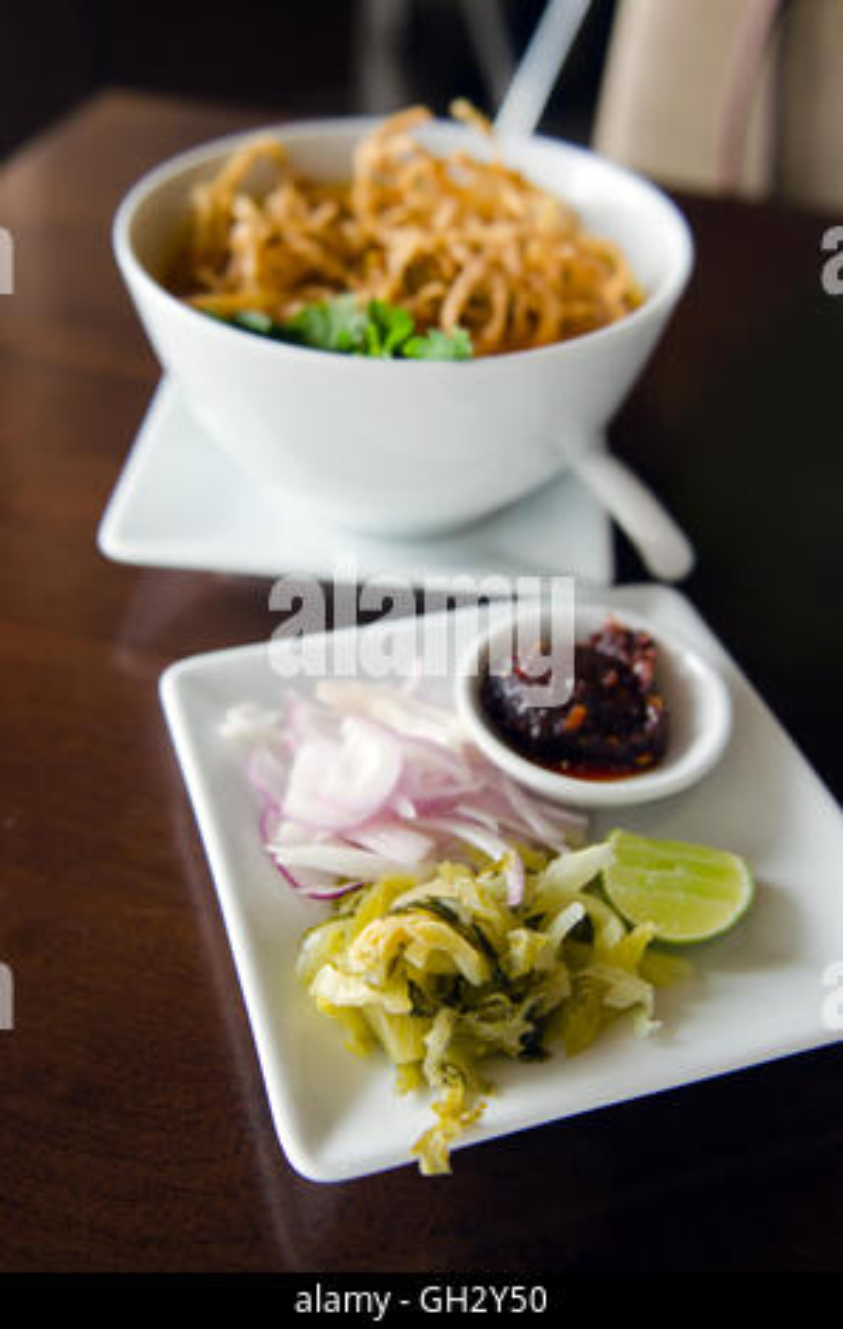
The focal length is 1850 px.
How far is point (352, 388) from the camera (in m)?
0.488
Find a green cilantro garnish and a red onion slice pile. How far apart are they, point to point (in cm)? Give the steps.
Green cilantro garnish: at (357, 332), depth ≈ 51.3 cm
Red onion slice pile: at (383, 790), depth ≈ 45.2 cm
Difference in the image plane ≈ 12.3 cm
Depth difference = 51.3 - 45.2 = 6.1 cm
Straight-line distance = sqrt(difference in the image plane^2 + depth difference^2) = sqrt(12.3^2 + 6.1^2) = 13.7 cm
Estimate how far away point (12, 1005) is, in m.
0.425
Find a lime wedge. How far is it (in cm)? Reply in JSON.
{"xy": [677, 886], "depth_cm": 43.5}
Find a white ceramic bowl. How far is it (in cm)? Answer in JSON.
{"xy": [403, 408], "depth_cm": 49.2}
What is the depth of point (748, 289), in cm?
70.4
